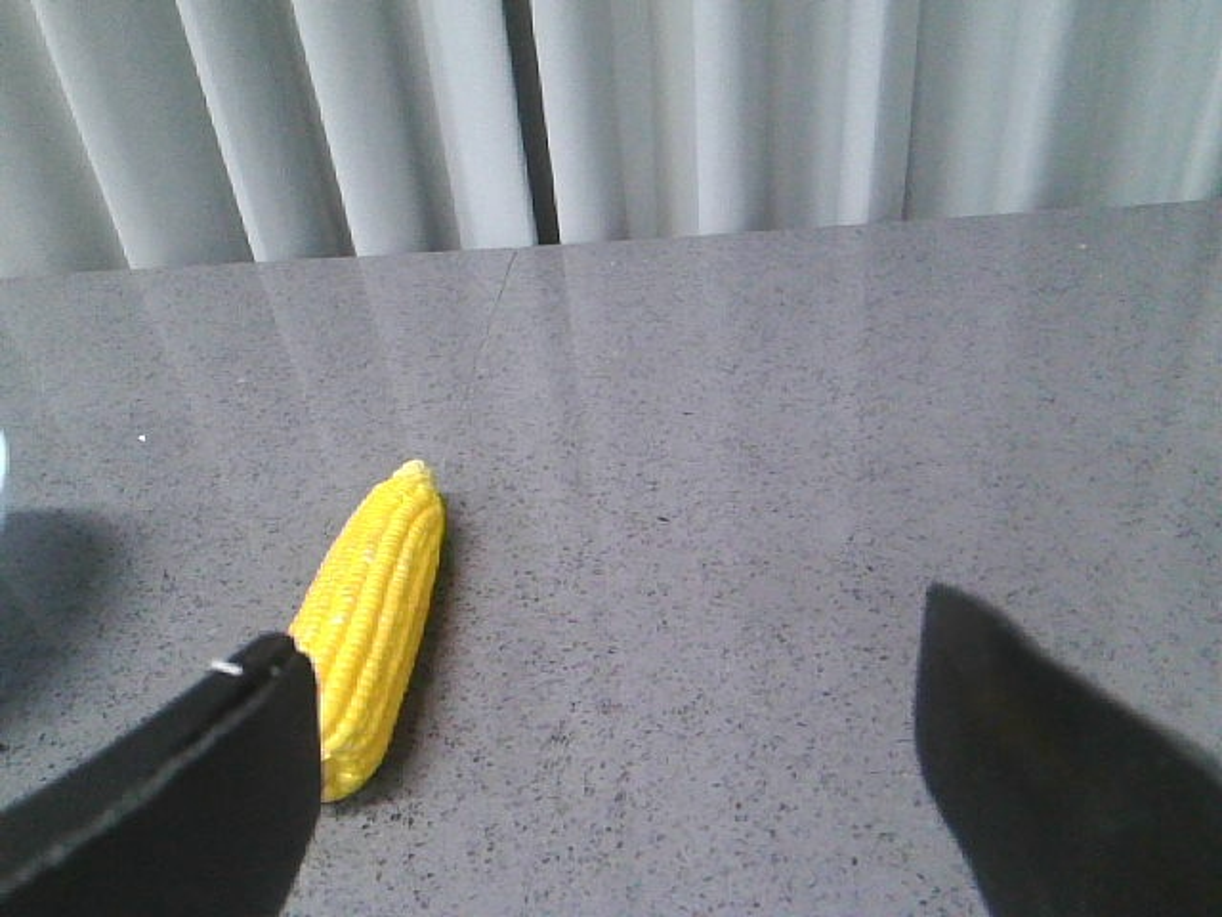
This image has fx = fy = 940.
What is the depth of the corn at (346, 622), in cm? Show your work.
Actual size ≈ 4.8 cm
Edge pixels: (302, 609), (419, 644)
Size in pixels = √((419 − 302)² + (644 − 609)²) = 122 px
Distance = focal length × actual size ÷ size in pixels = 940 × 4.8 ÷ 122 = 37.0 cm
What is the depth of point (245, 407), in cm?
58.8
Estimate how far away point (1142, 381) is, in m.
0.525
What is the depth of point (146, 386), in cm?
62.0
